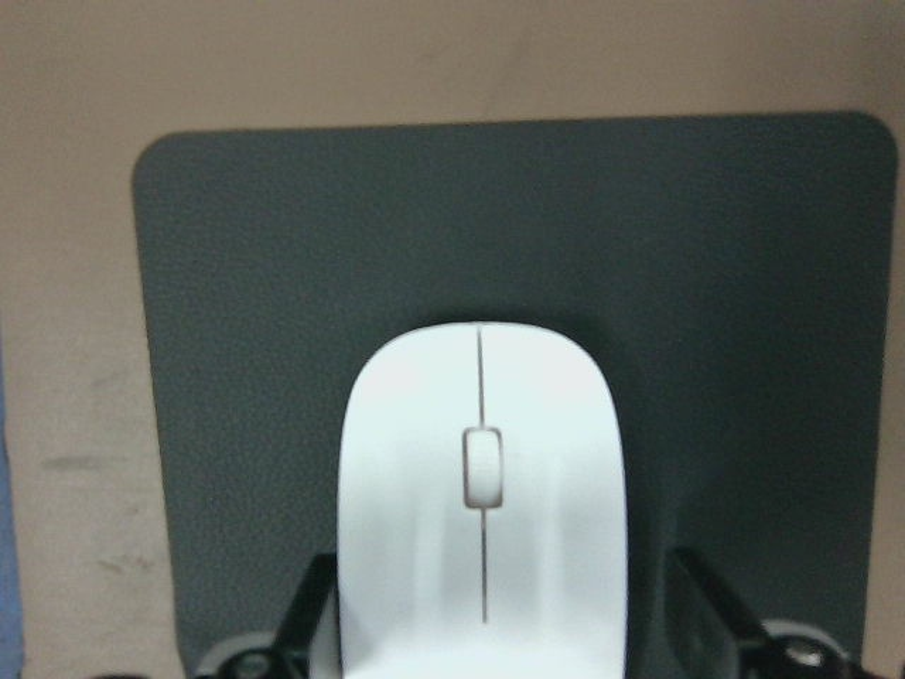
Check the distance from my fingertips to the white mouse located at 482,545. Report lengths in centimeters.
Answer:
3.5 centimeters.
